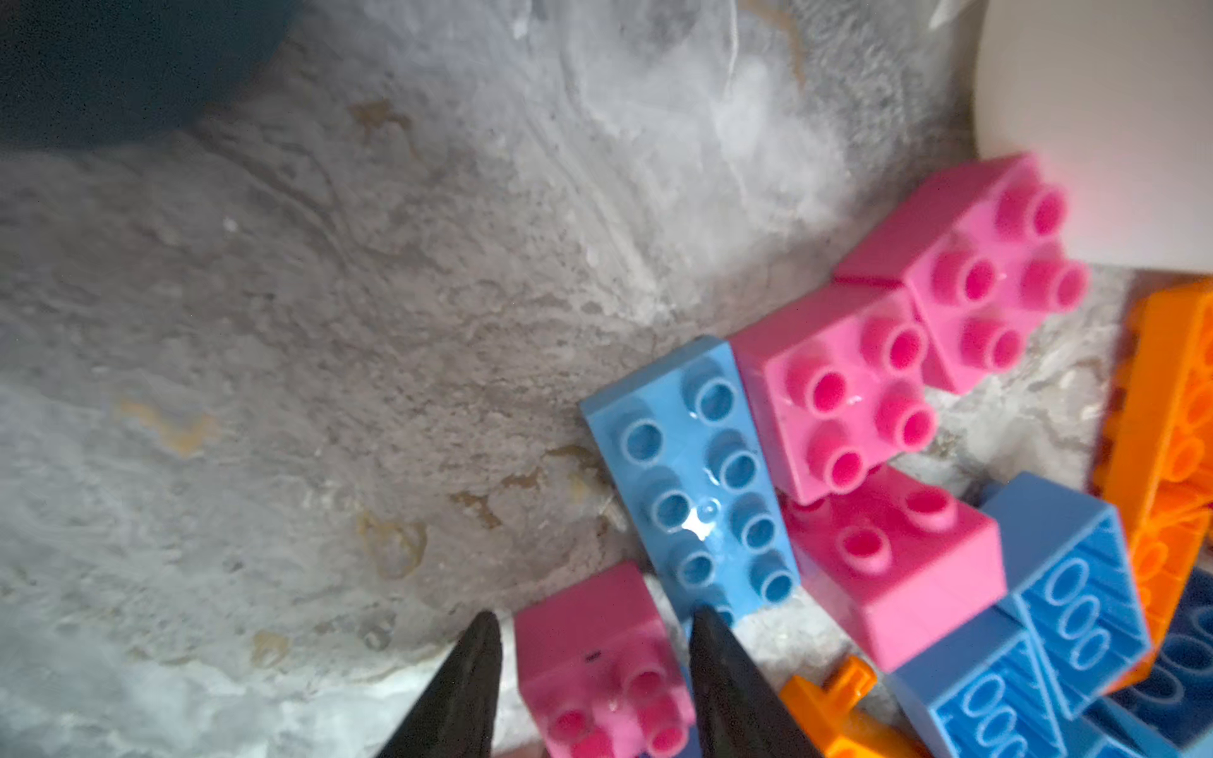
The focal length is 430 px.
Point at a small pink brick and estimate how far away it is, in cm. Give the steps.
Location: (585, 649)
Endpoints: (530, 713), (673, 648)
Size in pixels = √((673 − 530)² + (713 − 648)²) = 157 px
Physical size ≈ 3.1 cm
Depth = focal length × physical size / size in pixels = 430 × 3.1 / 157 = 8.5 cm
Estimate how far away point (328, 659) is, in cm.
9.3
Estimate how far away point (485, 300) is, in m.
0.08
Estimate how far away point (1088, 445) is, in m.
0.13
